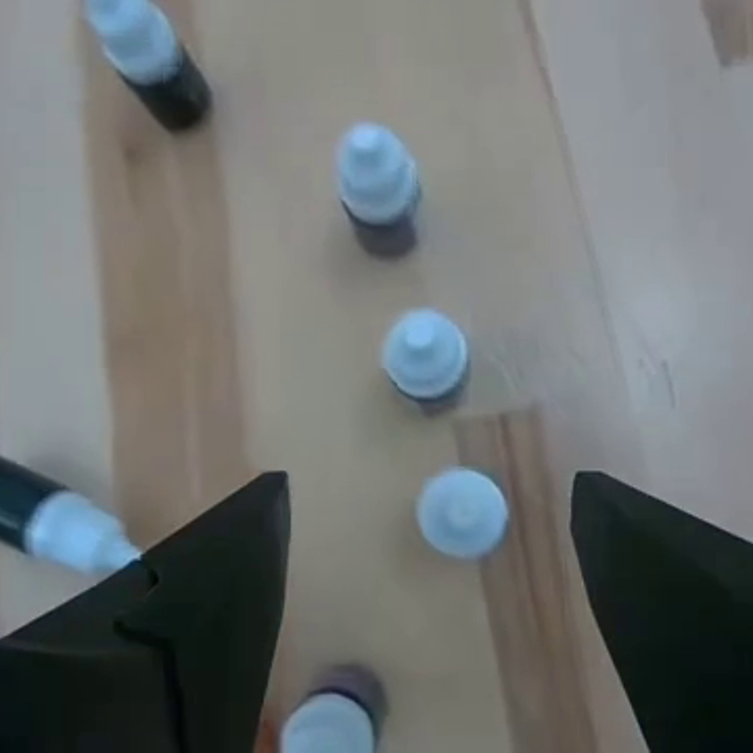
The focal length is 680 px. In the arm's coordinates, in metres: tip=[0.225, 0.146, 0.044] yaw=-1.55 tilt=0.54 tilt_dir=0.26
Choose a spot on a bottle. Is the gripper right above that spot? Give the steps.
Bottle: pixel (147, 55)
Spot straight below the gripper: (438, 496)
Offset right in the image ~ -0.069 m
Offset up in the image ~ 0.105 m
Image right, in the arm's axes = (cos(yaw), sin(yaw)) = (cos(-1.55), sin(-1.55)) = (0.021, -1.000)
Image up, in the arm's axes = (-sin(yaw), cos(yaw)) = (1.000, 0.021)
Move = offset right * image right + offset up * image up = -0.069 * (0.021, -1.000) + 0.105 * (1.000, 0.021) = (0.104, 0.071) m
Target = tip + move = (0.225, 0.146) + (0.104, 0.071) = (0.329, 0.217) m
Distance to move = sqrt(0.104**2 + 0.071**2) = 0.126 m
Lined up (within 0.02 m)? 0.126 >= 0.02, so no
